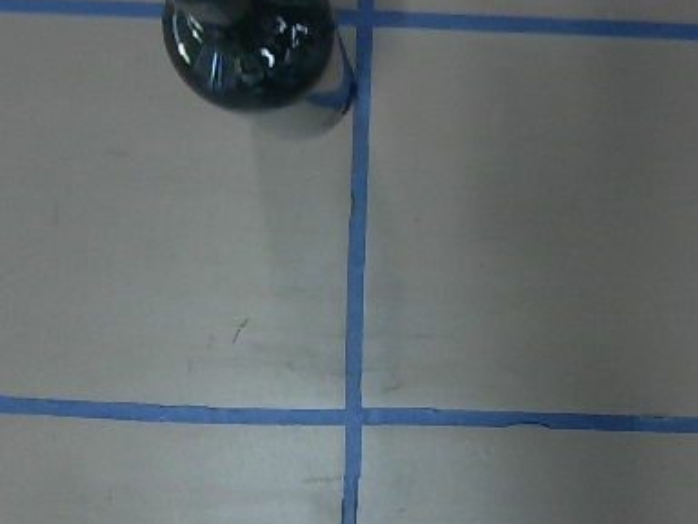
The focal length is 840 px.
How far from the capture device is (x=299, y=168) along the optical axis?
1.691 feet

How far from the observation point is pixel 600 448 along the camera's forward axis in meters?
0.507

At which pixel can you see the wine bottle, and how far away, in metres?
(240, 28), 0.321 metres

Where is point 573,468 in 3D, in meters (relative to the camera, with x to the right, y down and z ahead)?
(0.138, 0.128, 0.510)

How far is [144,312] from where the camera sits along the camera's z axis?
1.732 feet

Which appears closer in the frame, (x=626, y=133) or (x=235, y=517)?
(x=626, y=133)

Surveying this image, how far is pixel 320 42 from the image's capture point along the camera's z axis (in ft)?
1.161

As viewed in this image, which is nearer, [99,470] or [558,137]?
[558,137]

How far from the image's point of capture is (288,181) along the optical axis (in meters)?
0.516

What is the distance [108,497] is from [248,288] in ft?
0.507

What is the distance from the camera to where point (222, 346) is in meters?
0.525

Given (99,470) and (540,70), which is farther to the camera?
(99,470)

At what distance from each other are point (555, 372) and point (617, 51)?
0.199 meters

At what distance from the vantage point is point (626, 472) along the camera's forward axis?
0.507m

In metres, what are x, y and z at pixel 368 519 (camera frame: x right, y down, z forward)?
(0.012, 0.159, 0.522)

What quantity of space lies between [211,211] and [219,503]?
17.8 centimetres

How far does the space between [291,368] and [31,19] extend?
0.855 ft

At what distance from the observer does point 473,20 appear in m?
0.502
